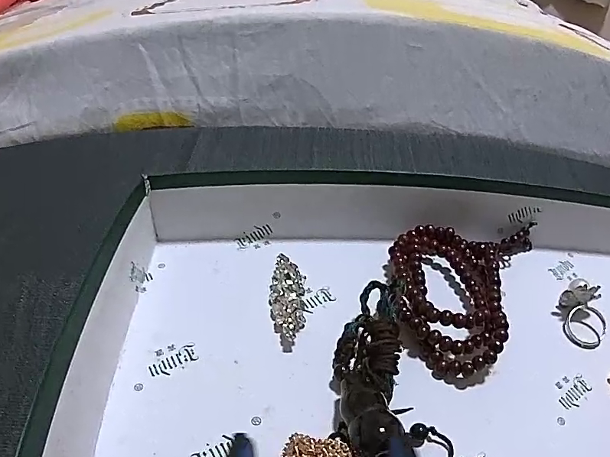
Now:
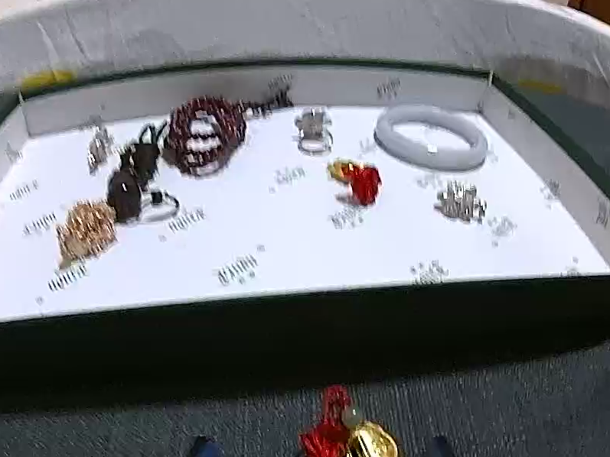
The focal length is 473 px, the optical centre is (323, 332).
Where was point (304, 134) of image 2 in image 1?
[572, 315]
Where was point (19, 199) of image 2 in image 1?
[167, 378]
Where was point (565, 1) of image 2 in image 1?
out of view
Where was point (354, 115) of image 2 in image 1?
[601, 272]
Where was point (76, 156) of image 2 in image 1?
[251, 304]
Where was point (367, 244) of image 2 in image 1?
out of view
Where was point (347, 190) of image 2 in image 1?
out of view
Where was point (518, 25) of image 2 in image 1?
out of view
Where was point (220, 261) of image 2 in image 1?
out of view
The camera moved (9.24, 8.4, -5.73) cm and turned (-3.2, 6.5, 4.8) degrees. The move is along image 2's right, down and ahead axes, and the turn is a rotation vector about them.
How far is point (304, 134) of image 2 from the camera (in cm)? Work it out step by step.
Match in image 1: (572, 315)
Lens distortion: too large to triangulate
Depth by eye ~ 25.3 cm
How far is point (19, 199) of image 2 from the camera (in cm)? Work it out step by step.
Match in image 1: (167, 378)
Lens distortion: too large to triangulate
Depth by eye ~ 20.6 cm
